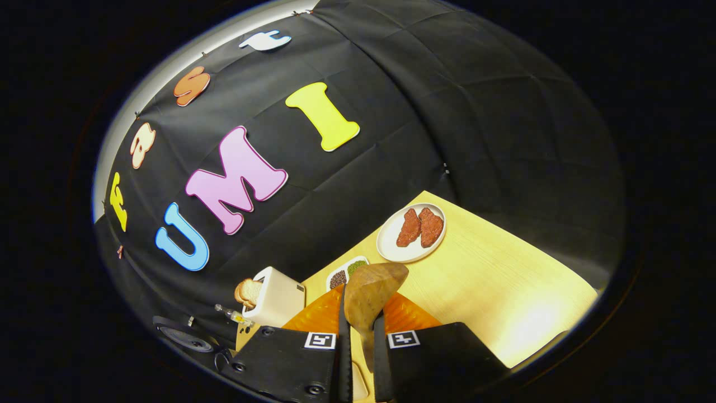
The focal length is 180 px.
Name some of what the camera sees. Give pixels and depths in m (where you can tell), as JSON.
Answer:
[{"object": "toaster", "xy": [277, 299], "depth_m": 0.416}, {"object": "plate", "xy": [391, 246], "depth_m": 0.485}, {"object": "divided dish", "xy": [344, 274], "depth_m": 0.507}, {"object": "counter", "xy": [503, 291]}]

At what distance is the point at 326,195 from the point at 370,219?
0.709ft

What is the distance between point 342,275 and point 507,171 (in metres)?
0.758

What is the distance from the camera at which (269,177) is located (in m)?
0.595

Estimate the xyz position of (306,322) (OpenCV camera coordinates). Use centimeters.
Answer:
(-3.0, 7.6, 8.1)

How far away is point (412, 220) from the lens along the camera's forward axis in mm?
500

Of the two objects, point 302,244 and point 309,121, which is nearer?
point 309,121

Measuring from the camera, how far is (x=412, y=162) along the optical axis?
75.4 cm

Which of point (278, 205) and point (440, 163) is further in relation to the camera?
point (440, 163)

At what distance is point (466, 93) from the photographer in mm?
423

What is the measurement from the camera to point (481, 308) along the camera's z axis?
0.209 meters

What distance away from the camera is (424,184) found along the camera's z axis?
801mm

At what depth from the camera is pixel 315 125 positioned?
595 mm

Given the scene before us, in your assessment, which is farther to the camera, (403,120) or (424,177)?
(424,177)

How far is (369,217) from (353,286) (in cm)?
66.7

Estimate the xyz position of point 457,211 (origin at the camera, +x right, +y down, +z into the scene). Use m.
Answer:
(0.264, 0.015, 0.434)

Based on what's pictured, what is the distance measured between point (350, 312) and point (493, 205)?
91.7 cm

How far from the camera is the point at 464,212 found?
41.4cm
